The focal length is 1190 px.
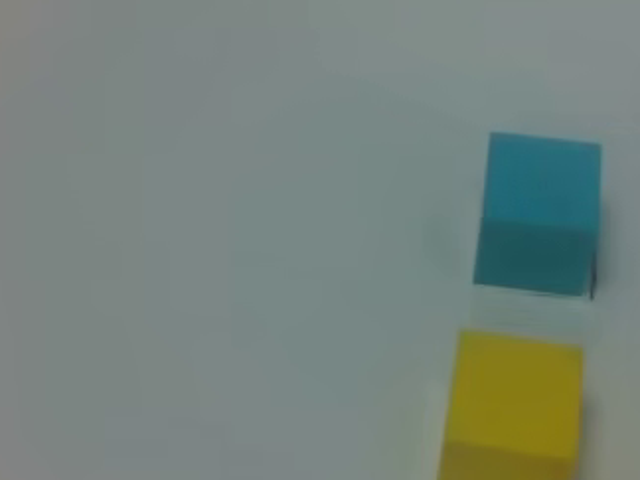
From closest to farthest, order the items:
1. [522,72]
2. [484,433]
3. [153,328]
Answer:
1. [484,433]
2. [153,328]
3. [522,72]

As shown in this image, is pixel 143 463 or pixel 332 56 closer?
pixel 143 463

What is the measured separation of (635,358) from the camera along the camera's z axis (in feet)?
1.36

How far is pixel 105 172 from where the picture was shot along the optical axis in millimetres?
483

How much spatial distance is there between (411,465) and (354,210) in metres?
0.11

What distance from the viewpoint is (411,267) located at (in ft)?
1.46

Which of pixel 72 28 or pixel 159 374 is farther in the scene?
pixel 72 28

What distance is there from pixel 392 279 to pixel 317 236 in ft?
0.12

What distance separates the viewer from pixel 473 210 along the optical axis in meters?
0.46

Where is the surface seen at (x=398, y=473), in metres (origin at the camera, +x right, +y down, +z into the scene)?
(0.026, 0.077, 0.391)

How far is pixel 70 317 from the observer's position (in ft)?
1.43

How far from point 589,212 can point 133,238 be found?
173 mm

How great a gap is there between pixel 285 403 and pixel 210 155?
4.89 inches

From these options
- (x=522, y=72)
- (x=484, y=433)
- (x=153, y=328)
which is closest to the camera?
(x=484, y=433)

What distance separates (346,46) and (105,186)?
126 mm

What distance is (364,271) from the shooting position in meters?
0.45

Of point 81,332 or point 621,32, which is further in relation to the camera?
point 621,32

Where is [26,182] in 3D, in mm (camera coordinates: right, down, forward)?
(-117, -23, 480)

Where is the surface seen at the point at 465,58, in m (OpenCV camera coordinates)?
(0.063, -0.079, 0.519)

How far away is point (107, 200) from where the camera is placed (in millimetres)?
473

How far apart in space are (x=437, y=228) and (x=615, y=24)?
0.473 feet

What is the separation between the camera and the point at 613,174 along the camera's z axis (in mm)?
472

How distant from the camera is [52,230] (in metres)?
0.46
